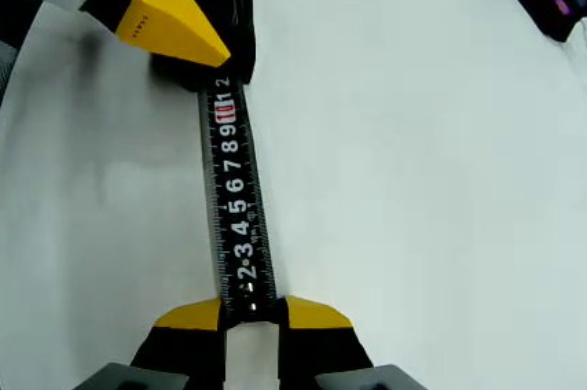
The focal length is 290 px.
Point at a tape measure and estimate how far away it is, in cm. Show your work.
Pixel: (242, 257)
Opposite edges: (208, 204), (260, 196)
Apparent size = √((260 − 208)² + (204 − 196)²) = 53 px
True size ≈ 2.2 cm
Depth = focal length × true size ÷ apparent size = 290 × 2.2 ÷ 53 = 12.0 cm
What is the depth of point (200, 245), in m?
0.14
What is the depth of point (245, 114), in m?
0.14
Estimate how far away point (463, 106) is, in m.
0.16
